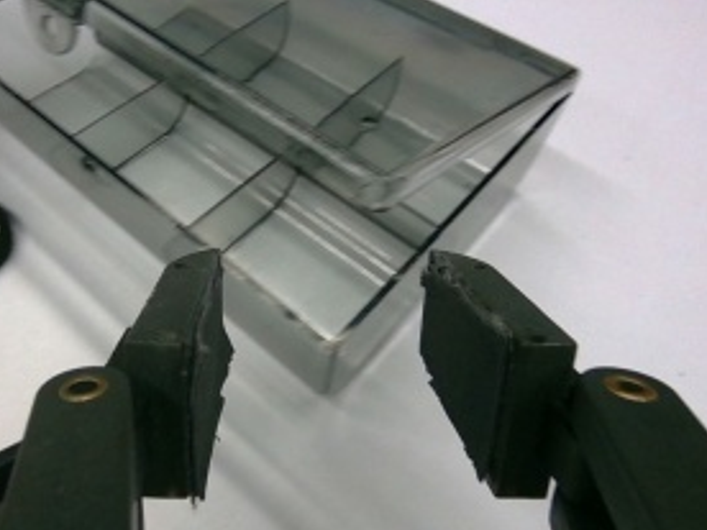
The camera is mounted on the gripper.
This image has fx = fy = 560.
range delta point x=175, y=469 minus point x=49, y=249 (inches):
-4
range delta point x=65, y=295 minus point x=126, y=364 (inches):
4
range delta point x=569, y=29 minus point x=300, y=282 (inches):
4
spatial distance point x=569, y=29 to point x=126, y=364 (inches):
11
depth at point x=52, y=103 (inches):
9
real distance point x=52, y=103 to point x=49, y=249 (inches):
3
